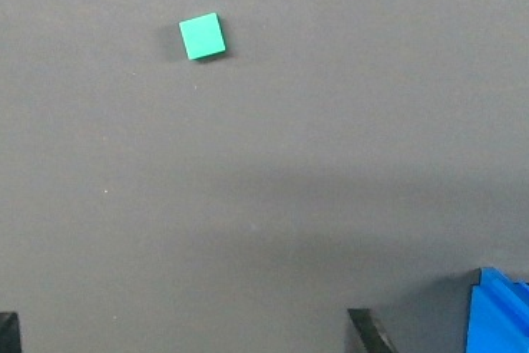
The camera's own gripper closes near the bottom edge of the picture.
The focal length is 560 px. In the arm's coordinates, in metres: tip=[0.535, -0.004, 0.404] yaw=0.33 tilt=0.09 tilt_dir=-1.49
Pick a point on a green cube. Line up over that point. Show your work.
Green cube: pixel (202, 36)
Where the gripper would land: (217, 129)
Error right in the image ≈ -0.013 m
Error up in the image ≈ 0.093 m
Image right, in the arm's axes = (cos(yaw), sin(yaw)) = (cos(0.33), sin(0.33)) = (0.946, 0.324)
Image up, in the arm's axes = (-sin(yaw), cos(yaw)) = (-0.324, 0.946)
Move = error right × image right + error up × image up = -0.013 × (0.946, 0.324) + 0.093 × (-0.324, 0.946) = (-0.042, 0.084) m
Goal = tip + move = (0.535, -0.004) + (-0.042, 0.084) = (0.493, 0.080) m
Distance to move = √((-0.042)² + 0.084²) = 0.094 m
Lined up already (within 0.02 m)? 0.094 ≥ 0.02, so no
